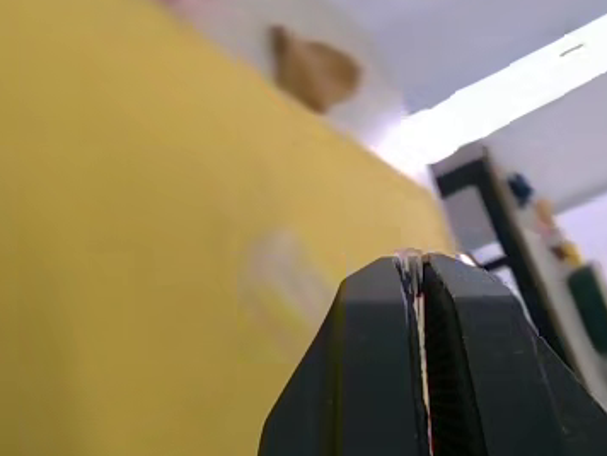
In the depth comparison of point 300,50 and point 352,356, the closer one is point 352,356.
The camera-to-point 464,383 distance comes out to 7 centimetres.
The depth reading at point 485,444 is 6 centimetres.
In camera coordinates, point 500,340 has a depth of 7 centimetres.
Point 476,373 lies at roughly 6 centimetres from the camera.
